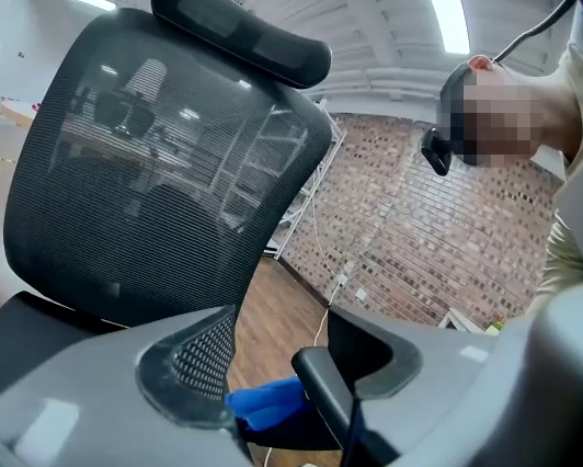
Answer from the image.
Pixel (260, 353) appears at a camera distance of 80.4 cm.
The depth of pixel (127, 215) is 15.7 cm.
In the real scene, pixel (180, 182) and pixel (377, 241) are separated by 168.4 cm, point to point.
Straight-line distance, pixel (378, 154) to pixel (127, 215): 211.4 cm.
